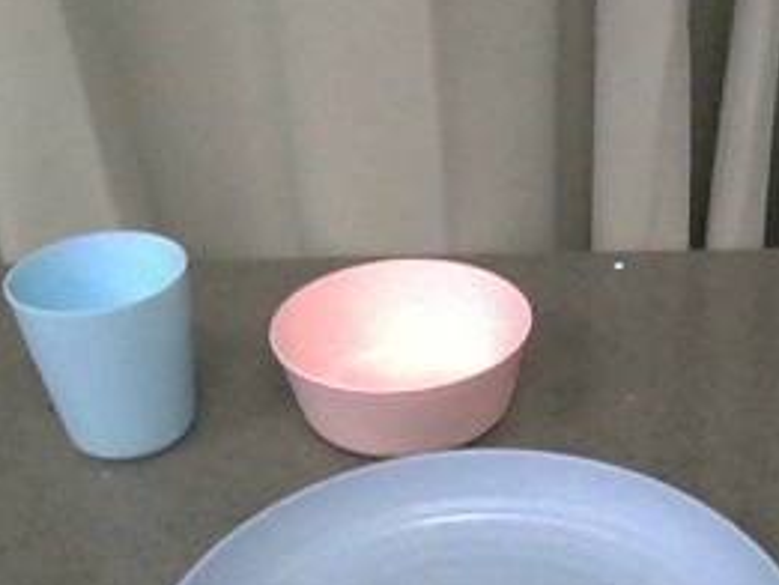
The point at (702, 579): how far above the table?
It's 18 millimetres up.
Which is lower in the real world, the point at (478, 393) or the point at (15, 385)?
The point at (15, 385) is lower.
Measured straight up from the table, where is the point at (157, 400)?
Its height is 30 millimetres.
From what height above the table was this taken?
The camera is at 305 millimetres.
